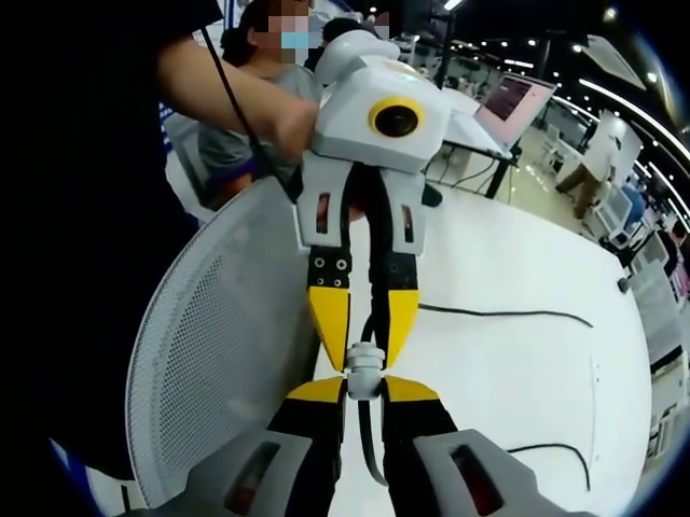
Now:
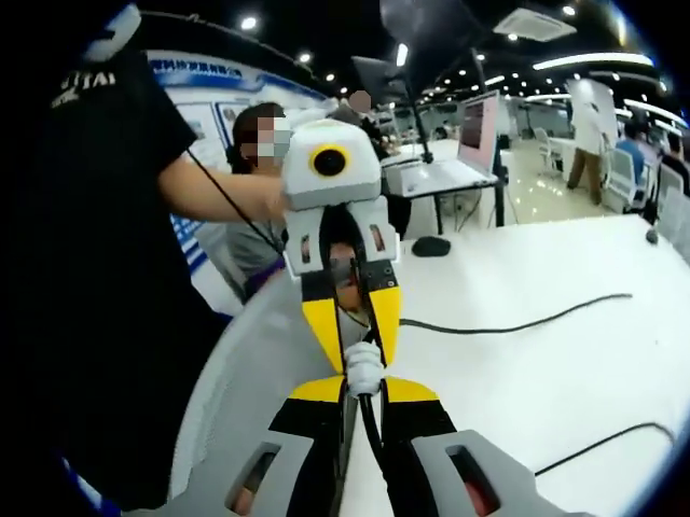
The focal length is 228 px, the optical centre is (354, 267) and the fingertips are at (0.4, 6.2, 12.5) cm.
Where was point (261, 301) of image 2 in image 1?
[233, 214]
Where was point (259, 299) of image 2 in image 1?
[231, 212]
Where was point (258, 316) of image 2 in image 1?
[228, 230]
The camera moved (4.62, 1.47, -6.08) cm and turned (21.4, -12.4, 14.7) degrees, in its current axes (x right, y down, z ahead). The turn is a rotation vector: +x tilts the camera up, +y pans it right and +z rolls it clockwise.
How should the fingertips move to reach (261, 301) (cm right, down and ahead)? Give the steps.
Match in image 1: (233, 214)
Lens distortion: too large to triangulate
Estimated depth ≈ 30.9 cm
Right of the camera ≈ -13.5 cm
Down from the camera ≈ 4.9 cm
Offset = (right, down, depth) - fingertips = (-13.5, 4.9, 30.9) - (0.4, 6.2, 12.5) = (-13.9, -1.3, 18.4) cm
Between the fingers? no
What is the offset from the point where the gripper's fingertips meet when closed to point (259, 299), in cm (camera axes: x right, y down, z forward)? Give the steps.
Match in image 1: (231, 212)
Lens distortion: too large to triangulate
Estimated depth ≈ 30.8 cm
Right of the camera ≈ -13.8 cm
Down from the camera ≈ 4.7 cm
Offset = (right, down, depth) - fingertips = (-13.8, 4.7, 30.8) - (0.4, 6.2, 12.5) = (-14.2, -1.5, 18.3) cm
Between the fingers? no
